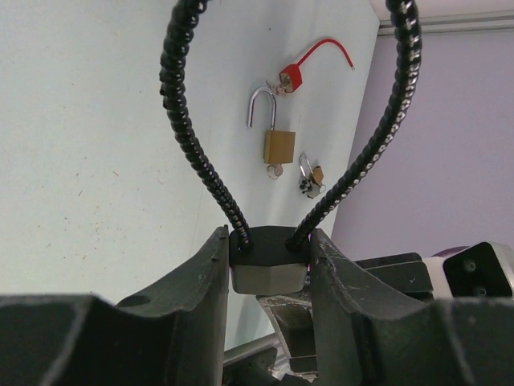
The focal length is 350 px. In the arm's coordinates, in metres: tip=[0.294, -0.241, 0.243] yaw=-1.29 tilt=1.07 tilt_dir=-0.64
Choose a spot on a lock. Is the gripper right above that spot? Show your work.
Lock: pixel (280, 140)
Going straight down, the gripper lands at: (273, 237)
Gap right in the image: about 0.325 m
Gap up in the image: about -0.020 m, after correcting for the viewing angle (in raw pixels, the point is above the landing spot)
Image right, in the arm's axes = (cos(yaw), sin(yaw)) = (cos(-1.29), sin(-1.29)) = (0.277, -0.961)
Image up, in the arm's axes = (-sin(yaw), cos(yaw)) = (0.961, 0.277)
Move = gap right * image right + gap up * image up = 0.325 * (0.277, -0.961) + (-0.020) * (0.961, 0.277) = (0.071, -0.318) m
Goal = tip + move = (0.294, -0.241) + (0.071, -0.318) = (0.365, -0.559) m
Distance to move = sqrt(0.071^2 + (-0.318)^2) = 0.326 m
Lined up (within 0.02 m)? 0.326 >= 0.02, so no
